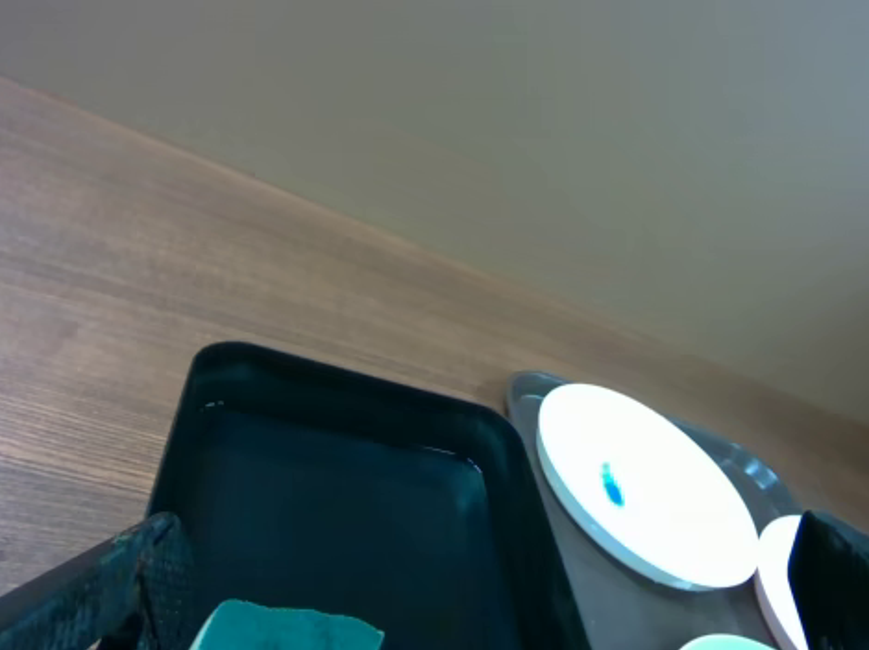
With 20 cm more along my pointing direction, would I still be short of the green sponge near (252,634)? nope
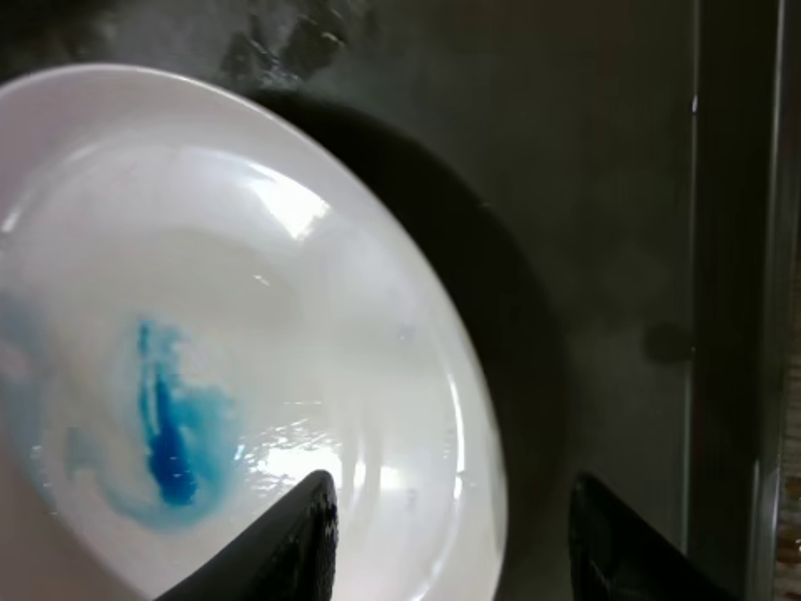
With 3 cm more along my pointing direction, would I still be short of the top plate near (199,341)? yep
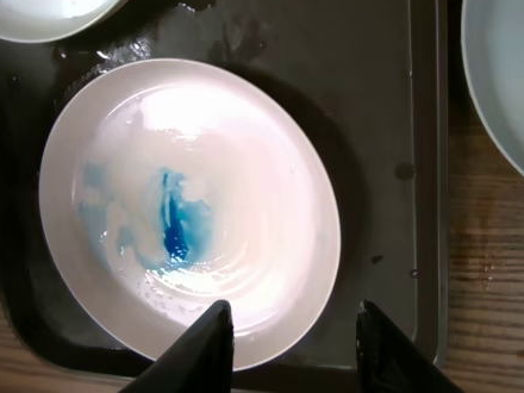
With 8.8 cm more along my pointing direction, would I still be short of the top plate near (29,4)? yep
